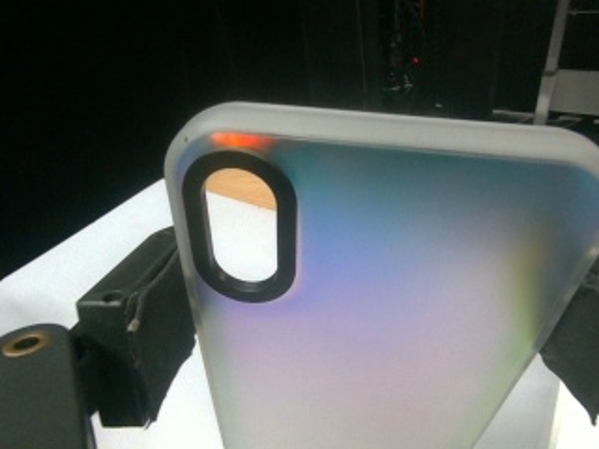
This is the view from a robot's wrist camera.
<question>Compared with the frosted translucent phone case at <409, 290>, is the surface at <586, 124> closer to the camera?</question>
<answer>no</answer>
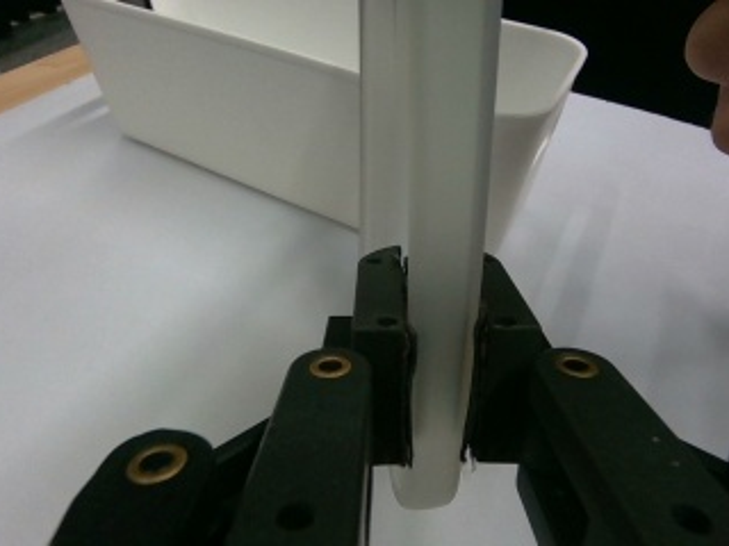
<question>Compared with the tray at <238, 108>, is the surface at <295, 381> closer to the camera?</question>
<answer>yes</answer>
